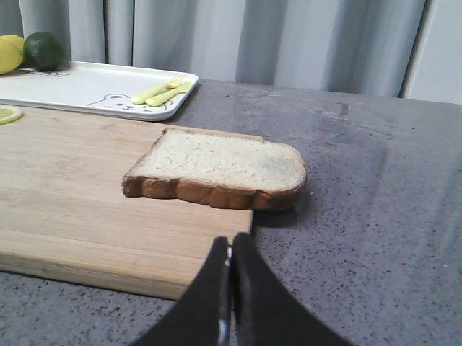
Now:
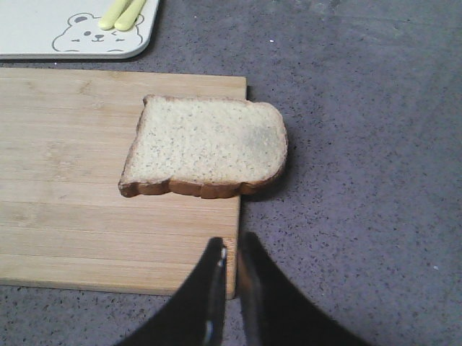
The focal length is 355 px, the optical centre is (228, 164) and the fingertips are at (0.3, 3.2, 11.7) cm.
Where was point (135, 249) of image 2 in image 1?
[125, 237]
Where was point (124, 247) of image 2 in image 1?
[113, 234]
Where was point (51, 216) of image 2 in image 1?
[39, 202]
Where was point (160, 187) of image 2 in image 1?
[167, 187]
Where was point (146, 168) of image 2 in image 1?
[155, 169]
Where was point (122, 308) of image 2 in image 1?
[91, 304]
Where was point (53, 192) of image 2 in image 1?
[49, 185]
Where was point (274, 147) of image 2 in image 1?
[292, 171]
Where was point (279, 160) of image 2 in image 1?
[298, 180]
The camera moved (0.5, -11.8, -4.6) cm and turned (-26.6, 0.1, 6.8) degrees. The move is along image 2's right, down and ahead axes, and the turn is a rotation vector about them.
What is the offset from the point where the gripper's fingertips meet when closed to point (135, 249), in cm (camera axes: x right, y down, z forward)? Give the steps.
Same point in image 1: (125, 237)
Lens distortion: small
With the camera's turn undone = (125, 237) rotated by (26.6, -0.1, -6.8) degrees = (123, 82)
Disparity in y = 82 - 249 = -167 px
Pixels from centre = 82 - 164 = -82 px
Depth = (focal length × move down - pixels from centre × move ahead) / disparity = (355 × (-11.8) - (-82) × (-4.6)) / (-167) = (-4189 - 377.2) / (-167) = -4566.2 / (-167) = 27.3 cm
Right of the camera = (x - centre x) × depth / focal length = (135 - 228) × 27.3 / 355 = -7.2 cm
Down from the camera = (y - centre y) × depth / focal length = (249 - 164) × 27.3 / 355 = 6.5 cm
Offset = (right, down, depth) - fingertips = (-7.2, 6.5, 27.3) - (0.3, 3.2, 11.7) = (-7.5, 3.3, 15.6) cm
Would the fingertips close on that exact spot? no
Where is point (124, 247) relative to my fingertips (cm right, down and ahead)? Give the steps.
Same point in image 1: (113, 234)
Lens distortion: small
With the camera's turn undone = (113, 234) rotated by (26.6, -0.1, -6.8) degrees = (110, 80)
Disparity in y = 80 - 247 = -167 px
Pixels from centre = 80 - 164 = -84 px
Depth = (focal length × move down - pixels from centre × move ahead) / disparity = (355 × (-11.8) - (-84) × (-4.6)) / (-167) = (-4189 - 386.4) / (-167) = -4575.4 / (-167) = 27.4 cm
Right of the camera = (x - centre x) × depth / focal length = (124 - 228) × 27.4 / 355 = -8.0 cm
Down from the camera = (y - centre y) × depth / focal length = (247 - 164) × 27.4 / 355 = 6.4 cm
Offset = (right, down, depth) - fingertips = (-8.0, 6.4, 27.4) - (0.3, 3.2, 11.7) = (-8.3, 3.2, 15.7) cm
Would the fingertips close on that exact spot? no
